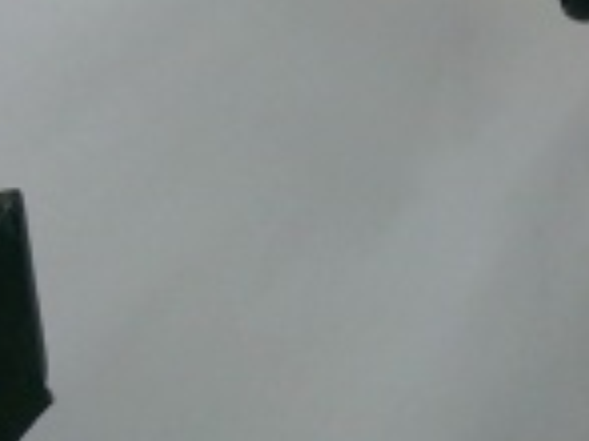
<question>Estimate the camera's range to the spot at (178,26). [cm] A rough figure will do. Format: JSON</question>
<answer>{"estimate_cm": 33}</answer>
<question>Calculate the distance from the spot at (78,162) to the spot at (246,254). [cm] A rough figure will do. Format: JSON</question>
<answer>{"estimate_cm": 7}</answer>
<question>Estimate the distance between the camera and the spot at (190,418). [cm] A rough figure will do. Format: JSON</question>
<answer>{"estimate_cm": 22}</answer>
